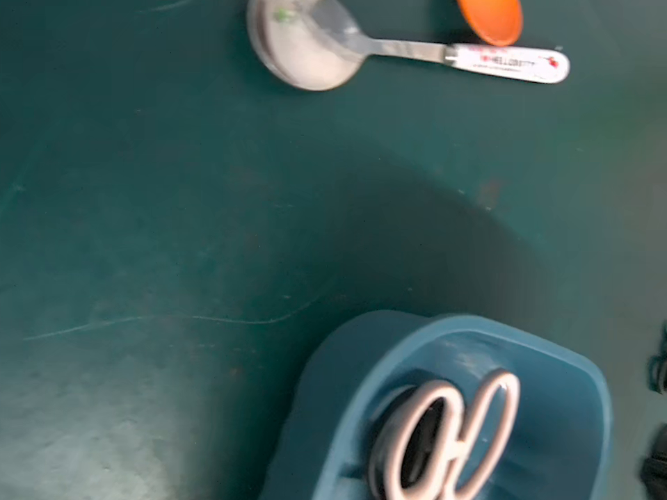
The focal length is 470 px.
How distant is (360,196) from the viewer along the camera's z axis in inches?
8.41

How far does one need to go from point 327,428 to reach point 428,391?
5.9 cm

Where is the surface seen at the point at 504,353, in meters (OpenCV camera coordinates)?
(0.089, 0.050, 0.228)

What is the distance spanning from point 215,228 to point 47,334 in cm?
6.0

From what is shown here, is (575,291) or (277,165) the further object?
(575,291)

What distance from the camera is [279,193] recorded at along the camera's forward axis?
7.83 inches

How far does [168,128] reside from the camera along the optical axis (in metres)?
0.182

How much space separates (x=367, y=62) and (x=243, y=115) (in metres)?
0.059

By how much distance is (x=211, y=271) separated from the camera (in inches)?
7.54

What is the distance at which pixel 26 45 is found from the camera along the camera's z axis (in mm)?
165

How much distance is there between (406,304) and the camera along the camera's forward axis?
0.752 feet

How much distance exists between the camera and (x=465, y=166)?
236 mm

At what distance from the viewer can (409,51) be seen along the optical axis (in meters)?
0.210

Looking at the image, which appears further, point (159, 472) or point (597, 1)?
point (597, 1)

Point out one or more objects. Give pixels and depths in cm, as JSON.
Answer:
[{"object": "steel spoon", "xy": [304, 34], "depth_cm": 17.9}]

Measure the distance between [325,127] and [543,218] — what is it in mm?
144

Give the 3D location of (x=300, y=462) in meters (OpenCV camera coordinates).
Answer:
(-0.010, 0.069, 0.165)

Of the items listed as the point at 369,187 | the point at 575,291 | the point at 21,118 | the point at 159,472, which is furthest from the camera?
the point at 575,291
